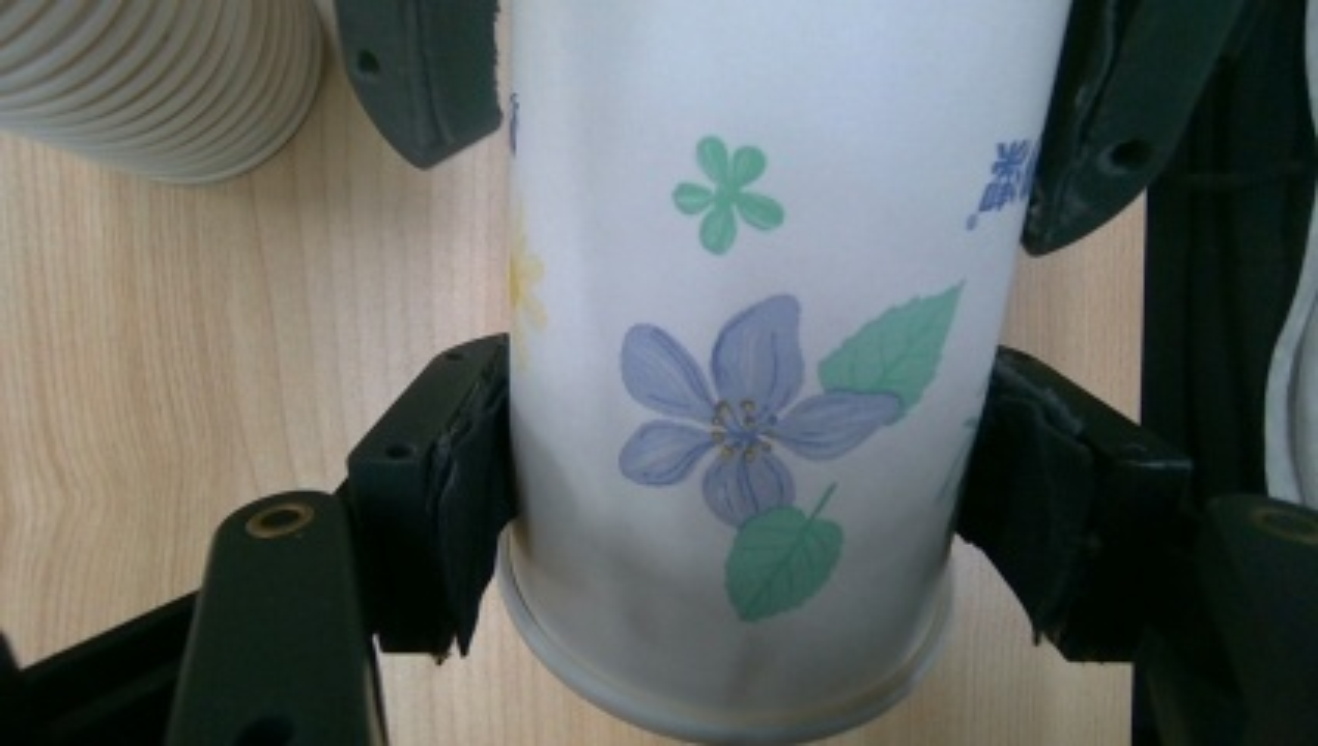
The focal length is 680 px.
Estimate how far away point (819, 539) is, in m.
0.073
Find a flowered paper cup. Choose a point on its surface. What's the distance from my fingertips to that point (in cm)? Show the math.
Where the fingertips would meet: pixel (716, 417), depth ~ 11.4 cm
Flowered paper cup: pixel (775, 147), depth ~ 5.7 cm
Ahead = object depth - fingertip depth = 5.7 - 11.4 = -5.7 cm
Right of the fingertips ~ 0.0 cm
Down from the fingertips ~ -2.7 cm
Distance = sqrt(ahead**2 + right**2 + down**2) = sqrt((-5.7)**2 + 0.0**2 + (-2.7)**2) = 6.3 cm
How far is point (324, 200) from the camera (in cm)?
18.3
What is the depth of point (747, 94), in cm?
5.5
